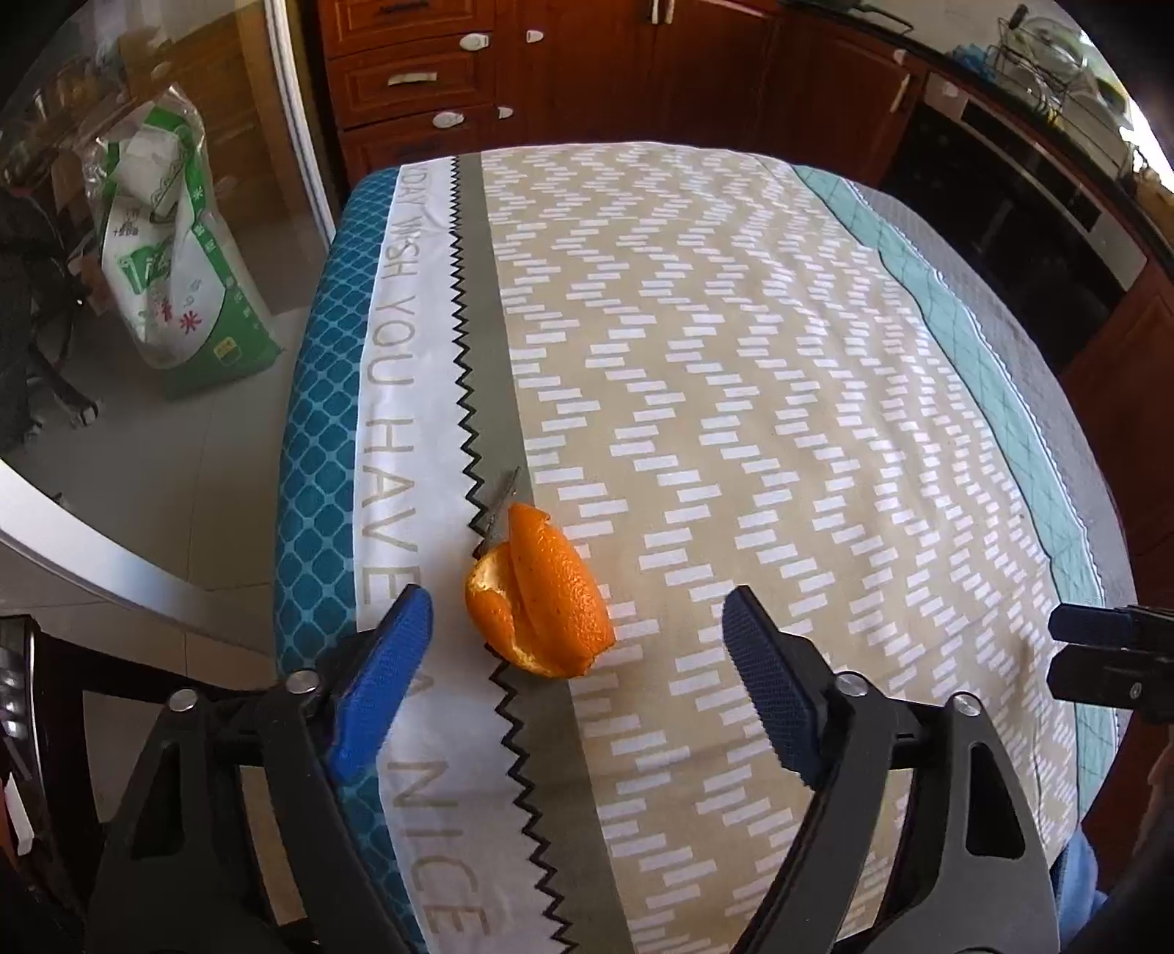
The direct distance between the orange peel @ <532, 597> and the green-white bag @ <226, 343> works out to 36.6 in.
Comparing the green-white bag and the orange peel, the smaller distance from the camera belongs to the orange peel.
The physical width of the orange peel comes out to 1.3 in.
